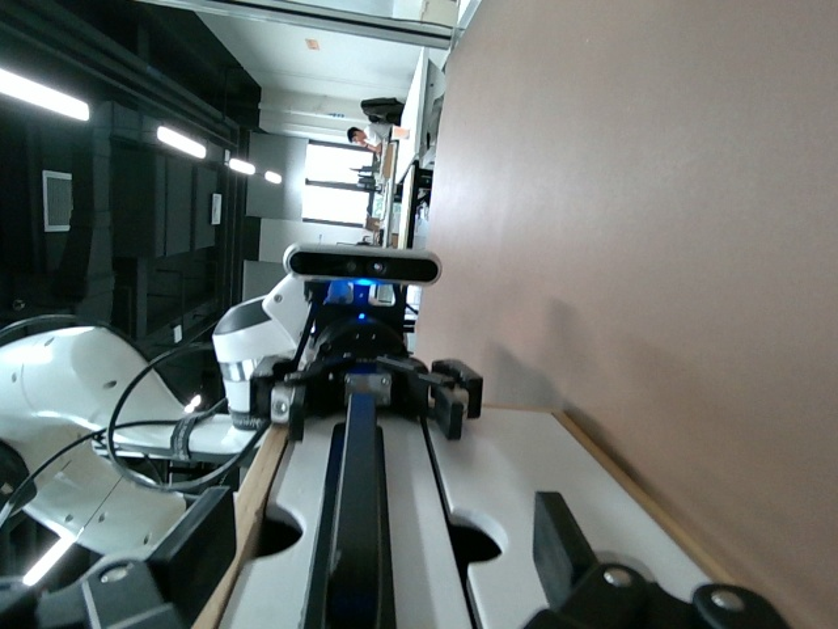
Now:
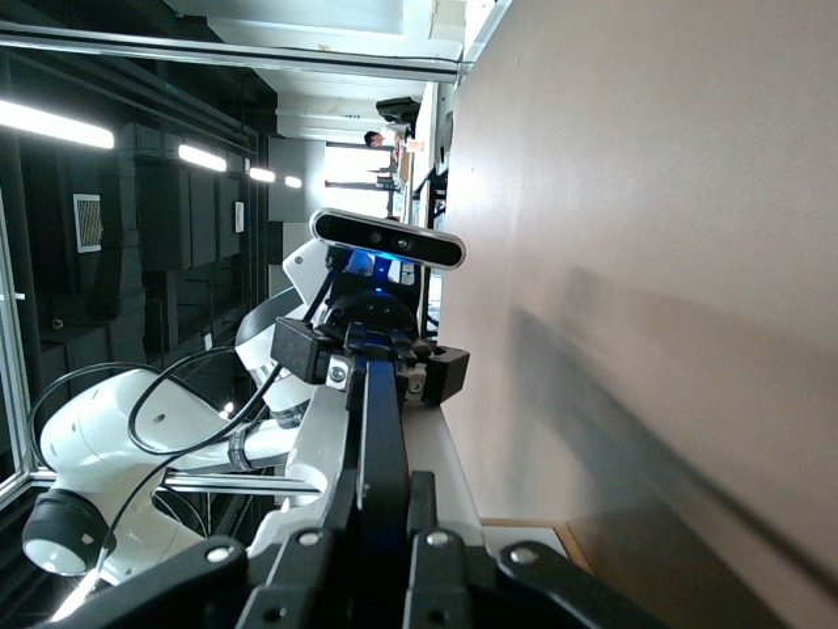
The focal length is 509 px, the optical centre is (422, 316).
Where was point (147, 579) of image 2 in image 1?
on the gripper
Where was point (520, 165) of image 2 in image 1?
[520, 81]
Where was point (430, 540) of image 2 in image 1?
on the gripper
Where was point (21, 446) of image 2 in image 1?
out of view
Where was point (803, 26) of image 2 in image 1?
out of view
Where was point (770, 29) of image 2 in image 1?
out of view
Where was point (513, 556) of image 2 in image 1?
on the gripper
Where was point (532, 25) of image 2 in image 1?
out of view
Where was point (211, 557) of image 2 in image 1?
on the gripper
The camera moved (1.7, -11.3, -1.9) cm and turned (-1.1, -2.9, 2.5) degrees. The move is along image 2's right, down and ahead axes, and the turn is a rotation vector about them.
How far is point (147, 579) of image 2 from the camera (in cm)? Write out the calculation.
In image 1: it moves with the camera, so can't triangulate
Depth: about 10.2 cm
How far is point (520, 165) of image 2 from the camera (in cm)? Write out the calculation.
In image 1: (520, 81)
Lens distortion: small
Without the rotation = (520, 81) rotated by (1.1, 2.9, -2.5) degrees = (537, 62)
Shift in y = 62 - 165 = -103 px
Pixels from centre = 62 - 316 = -254 px
Depth = (focal length * move down - pixels from centre * move ahead) / shift = (509 * (-11.3) - (-254) * (-1.9)) / (-103) = (-5751.7 - 482.6) / (-103) = -6234.3 / (-103) = 60.5 cm
